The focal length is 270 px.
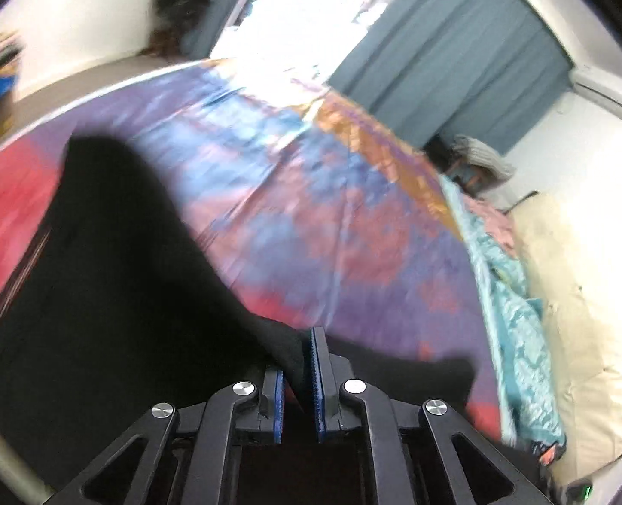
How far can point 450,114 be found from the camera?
6.017 feet

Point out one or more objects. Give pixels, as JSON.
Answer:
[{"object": "black pants", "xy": [104, 284]}]

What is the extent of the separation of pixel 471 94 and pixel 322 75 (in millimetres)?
1381

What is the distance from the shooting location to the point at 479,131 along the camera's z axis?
6.596 feet

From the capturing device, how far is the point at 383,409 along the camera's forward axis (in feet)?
0.210

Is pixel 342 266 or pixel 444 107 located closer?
pixel 342 266

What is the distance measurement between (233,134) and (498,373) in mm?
948

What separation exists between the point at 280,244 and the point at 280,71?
1087 millimetres

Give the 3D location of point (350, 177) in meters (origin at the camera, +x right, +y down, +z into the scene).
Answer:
(0.107, -0.201, 0.689)

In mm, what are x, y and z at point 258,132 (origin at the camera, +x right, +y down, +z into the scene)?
(-120, -283, 571)

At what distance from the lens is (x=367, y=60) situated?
1.774m

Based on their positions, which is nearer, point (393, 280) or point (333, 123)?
point (393, 280)

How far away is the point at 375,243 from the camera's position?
55.8cm

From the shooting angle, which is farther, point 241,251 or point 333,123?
point 333,123

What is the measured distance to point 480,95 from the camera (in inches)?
68.73

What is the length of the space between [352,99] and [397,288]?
2.103m

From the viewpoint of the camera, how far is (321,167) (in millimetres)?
627

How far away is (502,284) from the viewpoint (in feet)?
2.949
